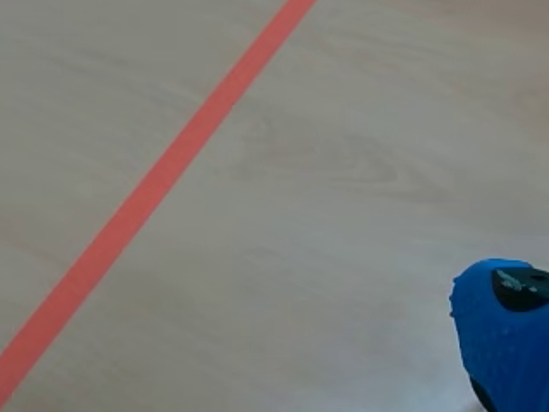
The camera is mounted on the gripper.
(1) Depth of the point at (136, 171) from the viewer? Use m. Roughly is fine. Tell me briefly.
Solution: Looks like 0.43 m.
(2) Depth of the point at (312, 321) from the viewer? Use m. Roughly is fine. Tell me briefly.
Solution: Looks like 0.36 m.
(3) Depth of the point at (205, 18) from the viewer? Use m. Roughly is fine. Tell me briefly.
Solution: Looks like 0.53 m.
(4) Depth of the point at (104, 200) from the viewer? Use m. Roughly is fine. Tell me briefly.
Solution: Looks like 0.41 m.
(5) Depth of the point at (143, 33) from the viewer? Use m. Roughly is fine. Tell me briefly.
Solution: Looks like 0.52 m.
